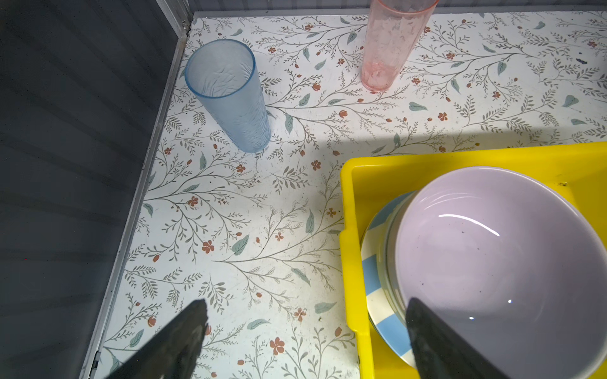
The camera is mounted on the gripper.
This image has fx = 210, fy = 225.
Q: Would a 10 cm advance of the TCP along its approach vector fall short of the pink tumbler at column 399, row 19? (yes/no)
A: yes
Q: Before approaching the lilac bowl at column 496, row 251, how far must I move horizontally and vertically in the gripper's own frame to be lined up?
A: 19.5 cm right, then 6.1 cm down
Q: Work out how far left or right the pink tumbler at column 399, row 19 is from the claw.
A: 12.4 cm right
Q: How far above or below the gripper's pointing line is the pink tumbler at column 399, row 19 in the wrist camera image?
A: 14.7 cm up
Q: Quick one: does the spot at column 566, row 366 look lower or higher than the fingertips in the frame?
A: lower
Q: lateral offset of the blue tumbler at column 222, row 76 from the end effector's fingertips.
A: 11.0 cm left
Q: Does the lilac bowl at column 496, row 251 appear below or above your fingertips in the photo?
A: above
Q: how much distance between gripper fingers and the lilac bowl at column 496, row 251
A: 22.8 cm
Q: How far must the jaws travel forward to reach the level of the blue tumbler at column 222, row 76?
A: 27.3 cm
